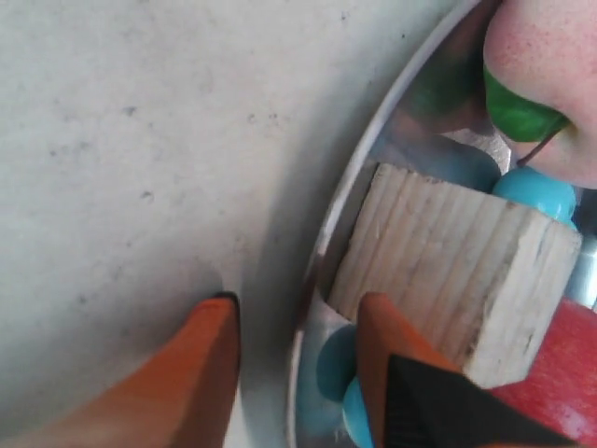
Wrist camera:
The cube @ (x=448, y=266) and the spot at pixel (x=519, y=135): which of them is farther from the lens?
The spot at pixel (x=519, y=135).
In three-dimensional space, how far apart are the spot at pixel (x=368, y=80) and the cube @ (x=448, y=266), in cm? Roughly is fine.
Around 6 cm.
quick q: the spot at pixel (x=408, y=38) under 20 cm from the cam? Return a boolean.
True
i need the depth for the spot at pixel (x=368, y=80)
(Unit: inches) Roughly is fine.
Around 5 in.
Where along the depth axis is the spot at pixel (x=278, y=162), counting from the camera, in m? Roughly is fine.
Around 0.12 m.
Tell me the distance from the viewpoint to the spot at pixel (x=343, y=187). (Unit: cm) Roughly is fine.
Around 12 cm.
